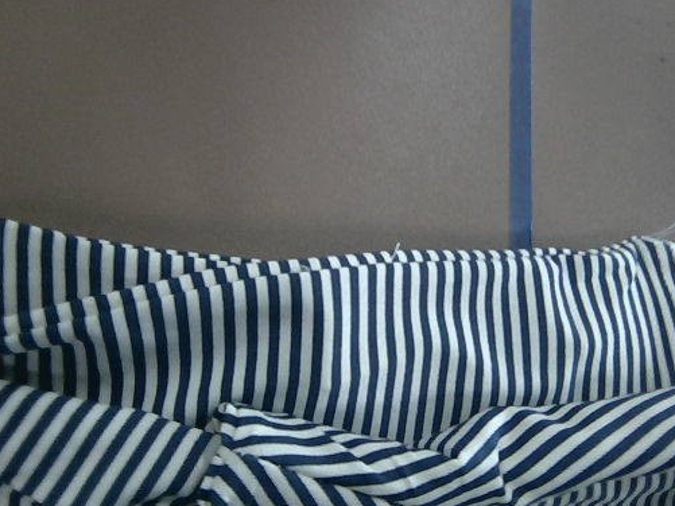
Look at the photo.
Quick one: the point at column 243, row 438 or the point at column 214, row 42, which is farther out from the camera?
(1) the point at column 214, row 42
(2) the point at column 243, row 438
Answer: 1
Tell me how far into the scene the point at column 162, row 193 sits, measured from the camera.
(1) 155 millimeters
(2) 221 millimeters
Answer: 2
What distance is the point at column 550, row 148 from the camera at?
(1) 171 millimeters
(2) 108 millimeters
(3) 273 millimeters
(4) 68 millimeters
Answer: 3
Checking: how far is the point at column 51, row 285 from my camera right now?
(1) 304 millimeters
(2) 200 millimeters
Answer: 2
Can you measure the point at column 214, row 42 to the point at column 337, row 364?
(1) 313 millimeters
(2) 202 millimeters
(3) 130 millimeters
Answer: 3
